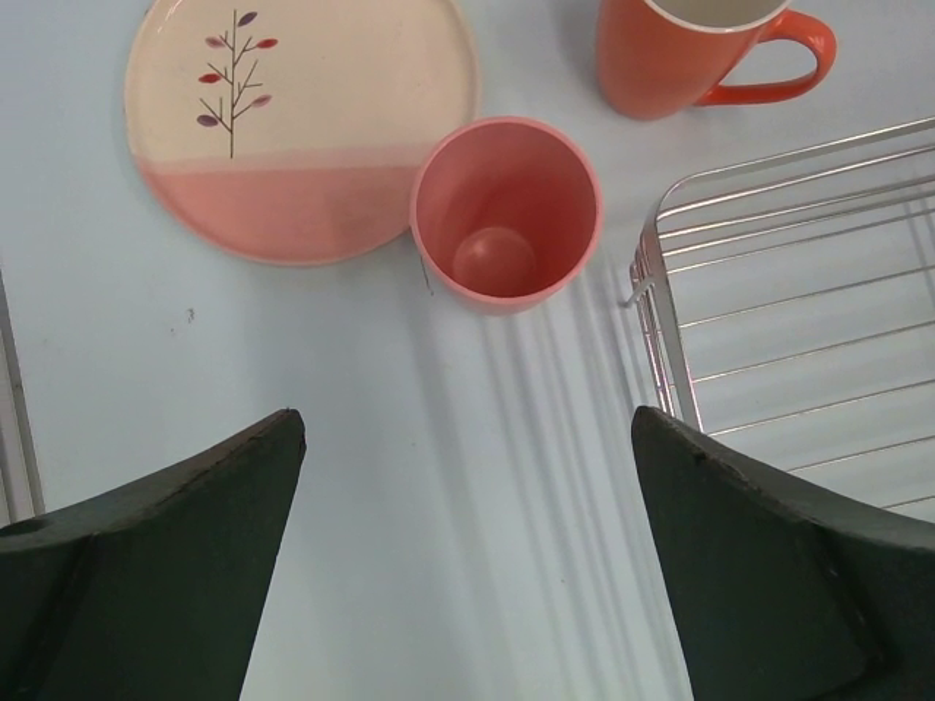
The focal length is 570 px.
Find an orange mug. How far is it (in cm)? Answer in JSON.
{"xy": [666, 51], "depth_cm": 26.2}
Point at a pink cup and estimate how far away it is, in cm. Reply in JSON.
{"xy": [504, 212], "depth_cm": 31.4}
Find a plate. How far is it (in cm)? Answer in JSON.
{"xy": [287, 117], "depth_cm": 33.7}
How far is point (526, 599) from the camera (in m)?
0.321
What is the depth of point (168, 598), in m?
0.085
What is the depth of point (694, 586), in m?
0.109
